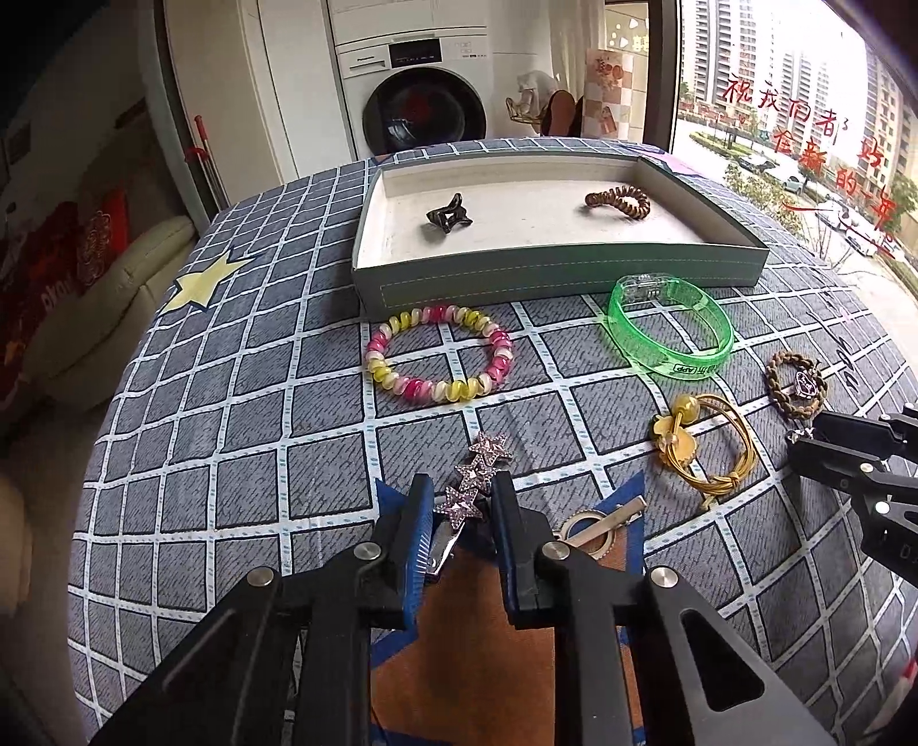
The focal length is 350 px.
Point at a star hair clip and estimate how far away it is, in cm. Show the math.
Pixel: (489, 449)
Endpoints: (445, 496), (484, 517)
Size in the image = √((484 - 445)² + (517 - 496)²) = 44 px
True size ≈ 1.6 cm
Depth = focal length · true size / size in the image = 350 · 1.6 / 44 = 12.7 cm
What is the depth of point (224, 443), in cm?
15.3
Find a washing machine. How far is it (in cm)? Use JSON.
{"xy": [416, 89], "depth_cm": 93.2}
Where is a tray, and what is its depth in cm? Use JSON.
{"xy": [537, 224], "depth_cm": 24.8}
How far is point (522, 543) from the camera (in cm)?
8.3
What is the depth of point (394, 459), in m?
0.141
